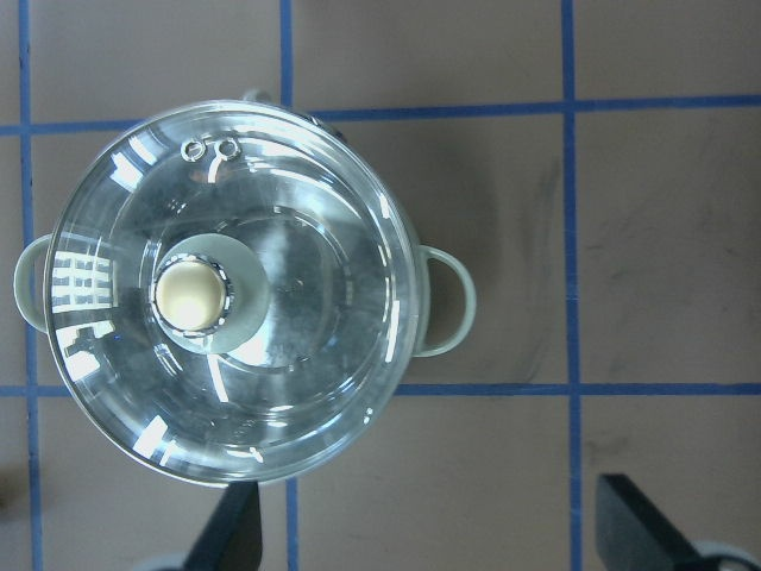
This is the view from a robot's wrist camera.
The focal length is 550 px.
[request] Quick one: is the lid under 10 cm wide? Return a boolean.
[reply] False
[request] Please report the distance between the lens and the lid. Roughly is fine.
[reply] Its depth is about 30 cm.
